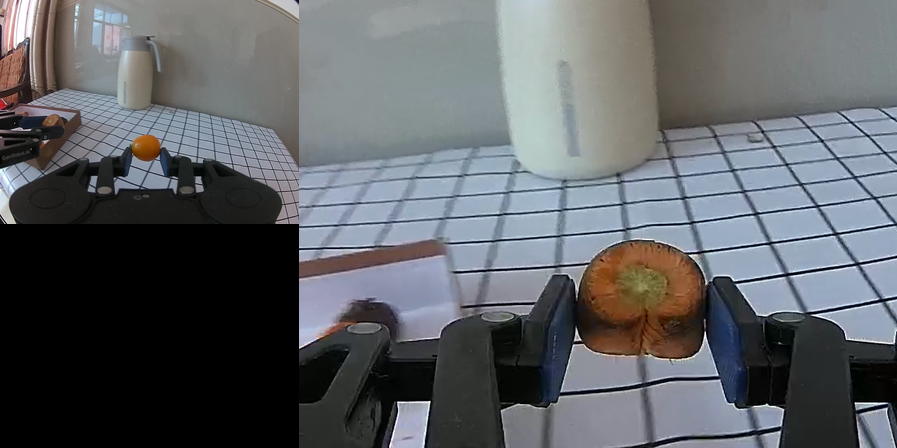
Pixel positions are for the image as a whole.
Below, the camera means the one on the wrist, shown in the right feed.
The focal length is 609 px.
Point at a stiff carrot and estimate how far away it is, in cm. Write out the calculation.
Location: (641, 309)
Edge pixels: (638, 355), (646, 240)
Span in the image = √((646 − 638)² + (355 − 240)²) = 115 px
Physical span ≈ 3.0 cm
Distance from the camera = focal length × physical span ÷ span in the image = 609 × 3.0 ÷ 115 = 15.9 cm
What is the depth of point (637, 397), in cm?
28.1
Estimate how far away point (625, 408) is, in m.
0.274
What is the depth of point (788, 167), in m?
0.517
